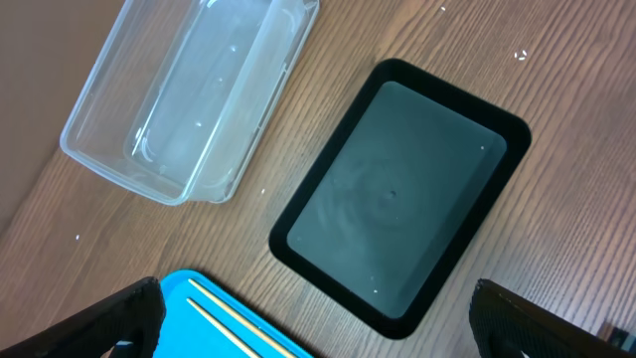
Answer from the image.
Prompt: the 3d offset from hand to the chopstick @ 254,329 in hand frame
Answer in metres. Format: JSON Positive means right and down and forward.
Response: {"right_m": -0.075, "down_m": 0.261, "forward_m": 0.208}

